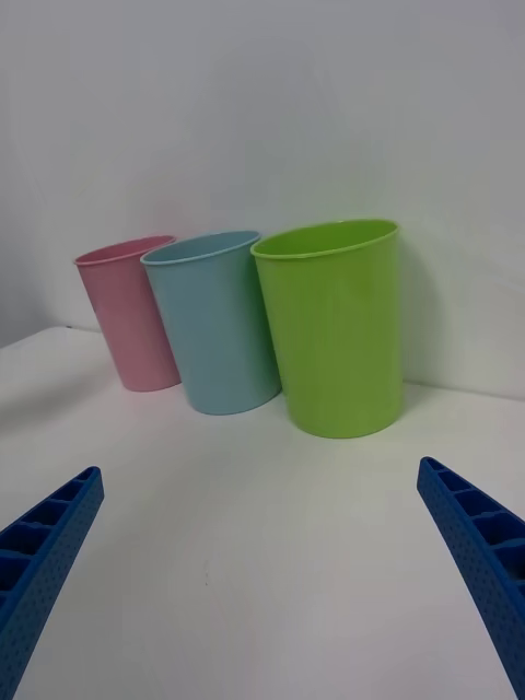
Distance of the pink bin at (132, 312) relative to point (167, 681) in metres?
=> Roughly 0.467 m
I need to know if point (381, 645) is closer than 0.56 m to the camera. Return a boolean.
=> True
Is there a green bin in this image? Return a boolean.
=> True
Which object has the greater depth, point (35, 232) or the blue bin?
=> Point (35, 232)
